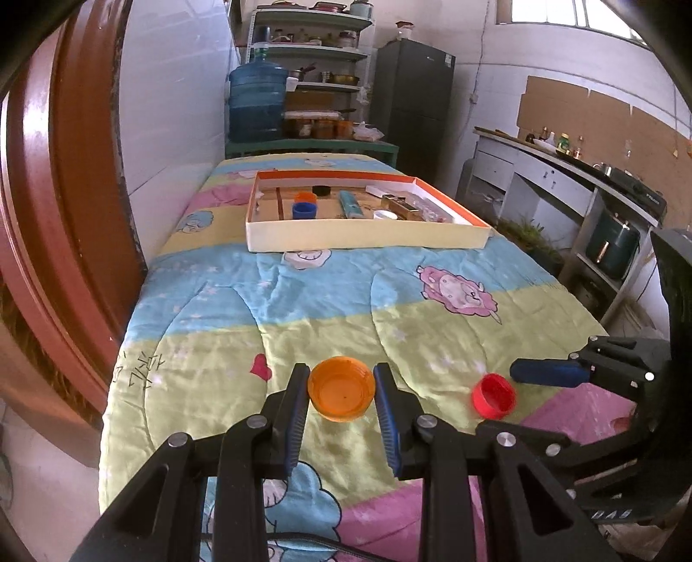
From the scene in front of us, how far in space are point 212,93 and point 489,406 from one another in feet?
2.885

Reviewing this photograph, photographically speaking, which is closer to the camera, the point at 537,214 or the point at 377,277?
the point at 377,277

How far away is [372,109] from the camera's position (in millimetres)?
1895

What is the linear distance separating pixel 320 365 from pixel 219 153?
0.907 m

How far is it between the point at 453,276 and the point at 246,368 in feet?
0.702

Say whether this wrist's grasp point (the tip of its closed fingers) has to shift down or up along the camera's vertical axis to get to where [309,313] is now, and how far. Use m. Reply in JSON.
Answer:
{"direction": "up", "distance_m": 0.025}

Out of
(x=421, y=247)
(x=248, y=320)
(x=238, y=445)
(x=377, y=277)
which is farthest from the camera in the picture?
(x=421, y=247)

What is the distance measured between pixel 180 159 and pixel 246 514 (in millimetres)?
469

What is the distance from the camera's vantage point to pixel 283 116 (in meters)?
0.971

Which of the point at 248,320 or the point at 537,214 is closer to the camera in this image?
the point at 248,320

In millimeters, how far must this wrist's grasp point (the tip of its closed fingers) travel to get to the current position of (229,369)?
72

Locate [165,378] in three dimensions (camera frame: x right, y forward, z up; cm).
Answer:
(-11.1, 13.5, -4.8)

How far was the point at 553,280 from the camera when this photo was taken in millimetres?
291

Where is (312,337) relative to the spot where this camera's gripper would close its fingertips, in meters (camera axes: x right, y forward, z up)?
(-0.020, 0.048, 0.010)

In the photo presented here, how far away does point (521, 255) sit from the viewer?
0.335 meters

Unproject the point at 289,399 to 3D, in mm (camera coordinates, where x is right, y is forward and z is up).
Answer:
(-20, 92, -36)

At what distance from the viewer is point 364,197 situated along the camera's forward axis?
41.3cm

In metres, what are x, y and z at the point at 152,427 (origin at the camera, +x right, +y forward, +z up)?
(-0.107, 0.109, -0.071)

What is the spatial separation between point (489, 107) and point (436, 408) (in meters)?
2.460

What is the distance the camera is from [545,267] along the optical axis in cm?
104.8

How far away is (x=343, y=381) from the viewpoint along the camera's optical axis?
0.393ft

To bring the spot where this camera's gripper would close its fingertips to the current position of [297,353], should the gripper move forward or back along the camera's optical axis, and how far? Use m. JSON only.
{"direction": "forward", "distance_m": 0.036}

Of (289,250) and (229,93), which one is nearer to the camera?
(289,250)

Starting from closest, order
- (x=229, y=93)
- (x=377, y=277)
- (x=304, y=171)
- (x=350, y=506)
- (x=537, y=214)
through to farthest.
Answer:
(x=350, y=506)
(x=377, y=277)
(x=304, y=171)
(x=229, y=93)
(x=537, y=214)

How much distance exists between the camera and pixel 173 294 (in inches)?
7.68

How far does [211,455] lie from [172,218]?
1.154 ft

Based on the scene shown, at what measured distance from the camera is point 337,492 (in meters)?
0.104
